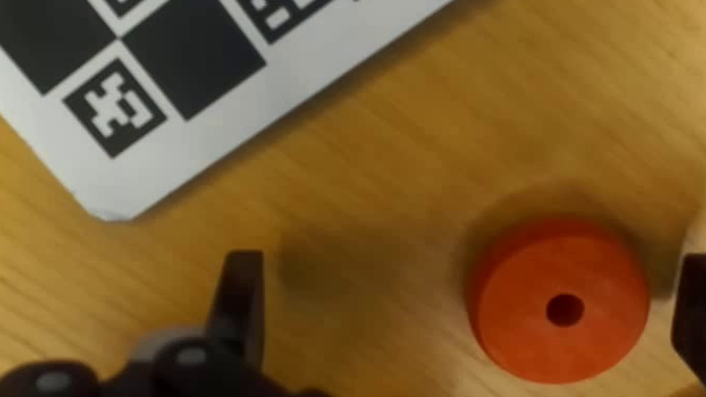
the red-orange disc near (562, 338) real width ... 3.8 cm.
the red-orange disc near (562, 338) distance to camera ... 16.3 cm.
